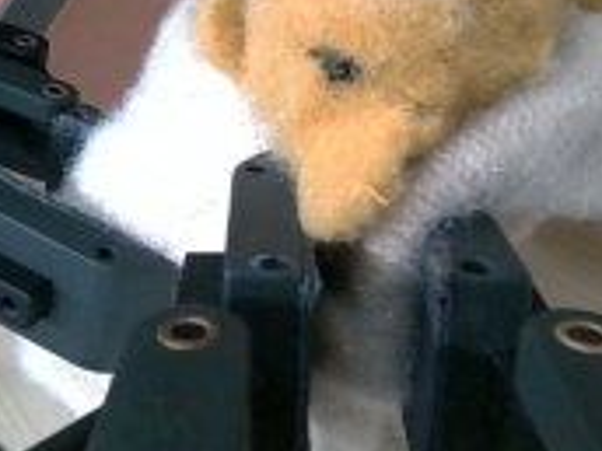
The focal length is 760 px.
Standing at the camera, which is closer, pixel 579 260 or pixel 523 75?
pixel 523 75

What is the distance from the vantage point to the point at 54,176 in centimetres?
15.9

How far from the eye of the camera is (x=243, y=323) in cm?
7.0

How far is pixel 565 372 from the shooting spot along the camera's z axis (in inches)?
2.58

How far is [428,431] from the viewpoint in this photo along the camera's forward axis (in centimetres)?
8.3

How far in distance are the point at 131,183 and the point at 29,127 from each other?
48 mm

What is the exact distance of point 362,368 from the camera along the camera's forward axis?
0.319 feet

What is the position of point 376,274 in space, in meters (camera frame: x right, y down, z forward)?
(0.009, 0.006, 0.092)

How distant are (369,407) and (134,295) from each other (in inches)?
1.32

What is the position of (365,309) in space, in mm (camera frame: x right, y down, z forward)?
(8, 10, 94)

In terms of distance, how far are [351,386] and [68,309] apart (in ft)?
0.132

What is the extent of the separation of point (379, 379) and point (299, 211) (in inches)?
0.94

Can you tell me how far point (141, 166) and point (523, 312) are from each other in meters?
0.072

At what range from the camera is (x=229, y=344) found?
6.7 cm

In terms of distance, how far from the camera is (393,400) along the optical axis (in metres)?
0.099

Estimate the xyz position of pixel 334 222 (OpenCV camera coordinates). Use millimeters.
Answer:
(4, -1, 91)

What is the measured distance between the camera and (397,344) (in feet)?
0.311

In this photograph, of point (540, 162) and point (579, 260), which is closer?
point (540, 162)

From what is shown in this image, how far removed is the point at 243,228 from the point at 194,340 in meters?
0.020

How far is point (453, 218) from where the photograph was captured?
92mm
